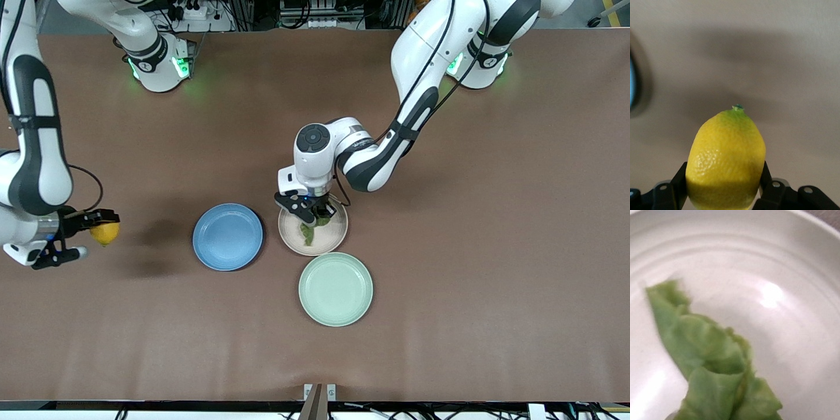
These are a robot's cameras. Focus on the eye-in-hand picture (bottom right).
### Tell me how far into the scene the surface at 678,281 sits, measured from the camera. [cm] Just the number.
16.4

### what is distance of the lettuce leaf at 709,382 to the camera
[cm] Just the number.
14.2

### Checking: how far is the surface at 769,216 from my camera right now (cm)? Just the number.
15.1

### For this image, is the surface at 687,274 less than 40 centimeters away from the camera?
yes

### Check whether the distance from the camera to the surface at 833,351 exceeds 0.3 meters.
no

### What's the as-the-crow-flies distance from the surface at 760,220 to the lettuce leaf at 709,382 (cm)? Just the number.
8.1

